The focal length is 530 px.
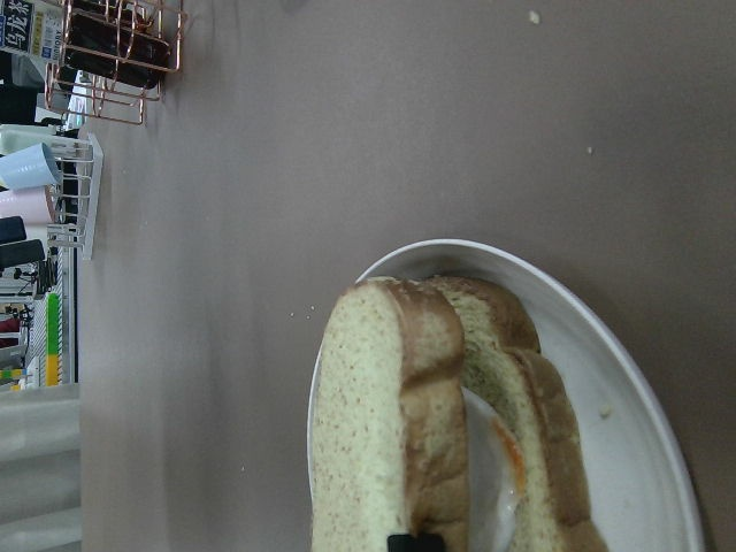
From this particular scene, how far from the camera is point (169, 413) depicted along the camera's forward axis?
0.605 m

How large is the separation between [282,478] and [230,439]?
9.9 cm

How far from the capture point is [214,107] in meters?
0.509

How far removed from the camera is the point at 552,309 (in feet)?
0.605

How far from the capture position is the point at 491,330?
196 millimetres

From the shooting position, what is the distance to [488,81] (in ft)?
0.754

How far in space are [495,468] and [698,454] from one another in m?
0.062

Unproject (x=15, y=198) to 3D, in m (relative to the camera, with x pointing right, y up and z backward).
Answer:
(-0.645, 0.139, -0.966)

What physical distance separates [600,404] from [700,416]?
3.0cm

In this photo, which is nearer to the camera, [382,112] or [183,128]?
[382,112]

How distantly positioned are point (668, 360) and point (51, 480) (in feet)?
6.038

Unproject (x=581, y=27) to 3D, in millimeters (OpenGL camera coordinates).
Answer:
(77, 90, -194)

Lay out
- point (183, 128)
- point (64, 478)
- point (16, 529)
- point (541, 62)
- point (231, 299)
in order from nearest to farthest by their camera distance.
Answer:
1. point (541, 62)
2. point (231, 299)
3. point (183, 128)
4. point (16, 529)
5. point (64, 478)

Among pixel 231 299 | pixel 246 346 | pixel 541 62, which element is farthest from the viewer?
pixel 231 299

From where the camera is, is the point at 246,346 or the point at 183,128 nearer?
the point at 246,346

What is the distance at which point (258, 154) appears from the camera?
42.4 centimetres

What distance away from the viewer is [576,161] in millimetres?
194

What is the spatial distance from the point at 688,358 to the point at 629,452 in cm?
3.6

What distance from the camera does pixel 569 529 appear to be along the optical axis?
0.175 meters

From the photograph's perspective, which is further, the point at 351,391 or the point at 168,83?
the point at 168,83

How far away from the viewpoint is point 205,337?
20.25 inches

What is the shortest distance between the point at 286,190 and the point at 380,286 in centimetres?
24.0

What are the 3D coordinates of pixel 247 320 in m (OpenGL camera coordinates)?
(-0.099, -0.037, -0.433)
